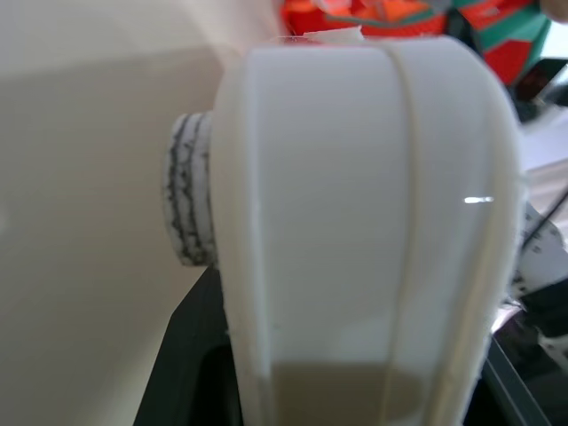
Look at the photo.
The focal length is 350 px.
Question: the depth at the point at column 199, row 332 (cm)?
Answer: 6.4 centimeters

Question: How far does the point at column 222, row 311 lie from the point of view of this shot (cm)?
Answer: 6.6 centimeters

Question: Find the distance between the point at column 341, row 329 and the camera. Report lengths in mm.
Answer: 55 millimeters

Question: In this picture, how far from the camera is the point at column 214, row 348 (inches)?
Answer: 2.4 inches

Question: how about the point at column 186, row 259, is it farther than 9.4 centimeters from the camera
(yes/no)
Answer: no

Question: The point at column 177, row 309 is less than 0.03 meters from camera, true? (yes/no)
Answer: no

